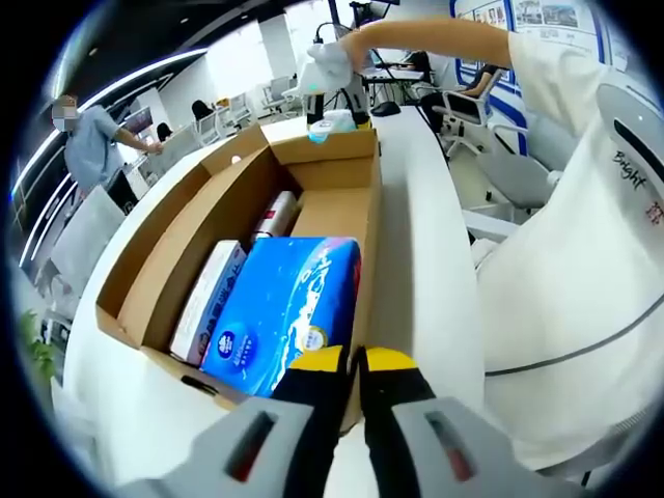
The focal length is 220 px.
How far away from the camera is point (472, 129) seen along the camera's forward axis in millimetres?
2190

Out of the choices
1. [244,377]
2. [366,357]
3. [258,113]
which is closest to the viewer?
[366,357]

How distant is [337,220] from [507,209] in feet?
4.853

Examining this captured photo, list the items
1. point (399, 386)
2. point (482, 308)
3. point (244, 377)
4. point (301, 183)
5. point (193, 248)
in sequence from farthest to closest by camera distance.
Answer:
point (301, 183) > point (482, 308) > point (193, 248) > point (244, 377) > point (399, 386)

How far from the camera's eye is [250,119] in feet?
10.845

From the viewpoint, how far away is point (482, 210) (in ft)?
4.149

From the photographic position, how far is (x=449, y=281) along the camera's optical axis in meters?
0.201

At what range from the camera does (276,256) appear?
6.85 inches

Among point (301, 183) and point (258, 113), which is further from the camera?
point (258, 113)

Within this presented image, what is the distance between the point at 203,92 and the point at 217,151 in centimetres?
497.0

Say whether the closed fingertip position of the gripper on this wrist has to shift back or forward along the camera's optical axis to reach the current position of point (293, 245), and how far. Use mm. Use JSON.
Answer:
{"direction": "forward", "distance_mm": 55}

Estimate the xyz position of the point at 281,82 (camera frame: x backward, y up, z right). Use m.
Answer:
(-3.027, 3.180, -1.237)

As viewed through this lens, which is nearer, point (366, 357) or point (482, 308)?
point (366, 357)

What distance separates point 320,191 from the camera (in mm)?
318

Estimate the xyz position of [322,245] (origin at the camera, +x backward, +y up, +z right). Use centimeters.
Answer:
(-17.4, 0.6, -2.0)

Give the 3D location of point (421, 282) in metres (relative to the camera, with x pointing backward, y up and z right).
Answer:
(-0.206, -0.030, 0.073)

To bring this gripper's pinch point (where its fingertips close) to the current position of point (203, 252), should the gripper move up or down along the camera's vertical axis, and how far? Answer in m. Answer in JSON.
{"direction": "up", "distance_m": 0.051}

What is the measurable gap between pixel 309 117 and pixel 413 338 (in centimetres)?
36.5

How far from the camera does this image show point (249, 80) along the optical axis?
3.065 meters

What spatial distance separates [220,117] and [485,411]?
4.414m

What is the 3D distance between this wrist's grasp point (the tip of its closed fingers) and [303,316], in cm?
3.0

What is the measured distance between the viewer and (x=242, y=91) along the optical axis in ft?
10.359

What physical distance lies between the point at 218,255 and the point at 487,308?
0.266 metres

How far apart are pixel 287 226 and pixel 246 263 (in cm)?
10.3

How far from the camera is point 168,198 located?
24.7cm

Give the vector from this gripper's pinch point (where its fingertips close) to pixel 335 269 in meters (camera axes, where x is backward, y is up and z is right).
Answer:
(-0.035, 0.038, -0.006)

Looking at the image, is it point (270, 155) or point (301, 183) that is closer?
point (270, 155)
